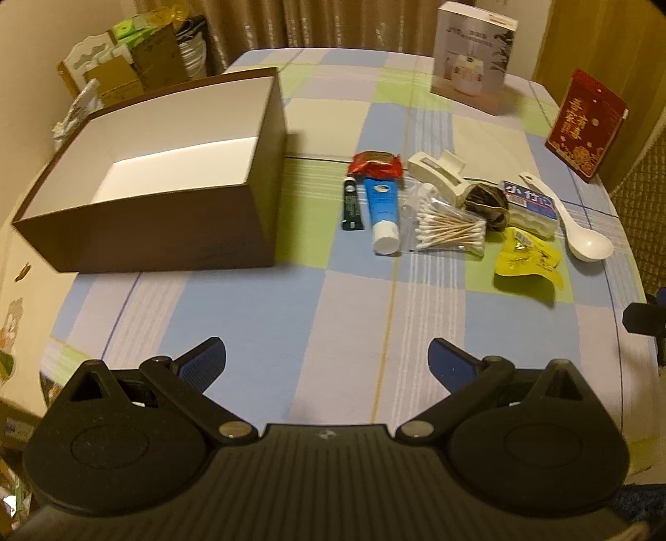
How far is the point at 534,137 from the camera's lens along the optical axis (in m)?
0.441

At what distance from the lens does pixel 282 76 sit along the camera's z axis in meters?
0.571

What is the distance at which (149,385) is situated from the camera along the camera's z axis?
0.252 ft

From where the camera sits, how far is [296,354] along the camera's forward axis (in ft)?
0.889

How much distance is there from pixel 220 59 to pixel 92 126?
1434mm

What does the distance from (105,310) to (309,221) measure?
27.4 centimetres

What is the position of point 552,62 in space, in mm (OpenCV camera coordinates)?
(582, -523, 505)

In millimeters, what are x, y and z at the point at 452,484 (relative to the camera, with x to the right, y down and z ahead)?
(23, 40, 42)

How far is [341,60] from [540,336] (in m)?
0.680

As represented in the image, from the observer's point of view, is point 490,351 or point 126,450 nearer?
point 126,450

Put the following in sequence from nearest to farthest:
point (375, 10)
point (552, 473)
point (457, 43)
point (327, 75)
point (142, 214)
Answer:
point (552, 473) < point (142, 214) < point (457, 43) < point (327, 75) < point (375, 10)

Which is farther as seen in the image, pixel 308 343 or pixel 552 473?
pixel 308 343

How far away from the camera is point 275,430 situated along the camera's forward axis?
60 mm

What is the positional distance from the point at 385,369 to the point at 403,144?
32.4cm

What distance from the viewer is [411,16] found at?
1122mm

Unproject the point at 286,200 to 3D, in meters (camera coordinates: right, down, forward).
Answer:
(-0.050, -0.079, 0.374)

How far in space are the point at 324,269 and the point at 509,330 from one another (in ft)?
0.665

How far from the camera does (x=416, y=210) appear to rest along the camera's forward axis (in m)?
0.329

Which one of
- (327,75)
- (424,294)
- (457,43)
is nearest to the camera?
(424,294)

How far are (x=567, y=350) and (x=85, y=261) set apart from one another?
57.4cm

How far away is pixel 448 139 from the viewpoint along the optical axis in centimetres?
43.2

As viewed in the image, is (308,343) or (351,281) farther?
(351,281)

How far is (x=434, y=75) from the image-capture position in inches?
18.92
